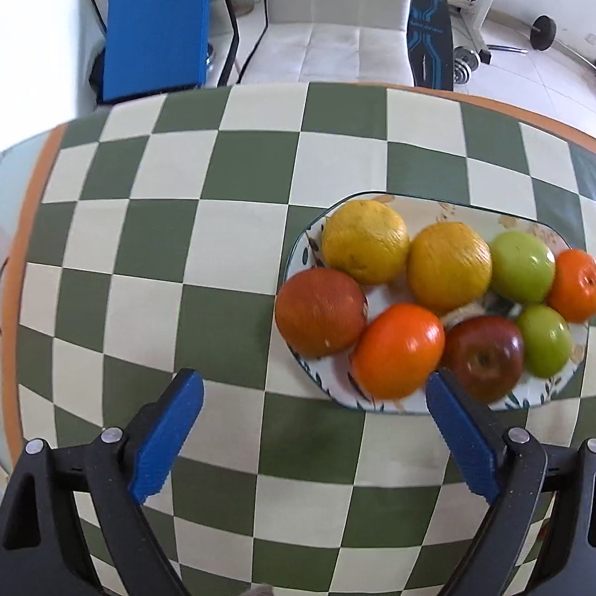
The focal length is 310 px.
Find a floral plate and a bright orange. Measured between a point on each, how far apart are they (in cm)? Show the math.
Floral plate: pixel (328, 373), depth ≈ 20.4 cm
Bright orange: pixel (401, 347), depth ≈ 16.6 cm
Difference across the image ≈ 4.6 cm
Depth difference = 20.4 − 16.6 = 3.8 cm
Distance = √(difference across the image² + depth difference²) = √(4.6² + 3.8²) = 6.0 cm
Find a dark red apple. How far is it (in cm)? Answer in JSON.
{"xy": [484, 354], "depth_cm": 16.4}
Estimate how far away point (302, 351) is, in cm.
17.7
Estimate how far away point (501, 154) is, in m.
0.249
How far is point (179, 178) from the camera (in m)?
0.253
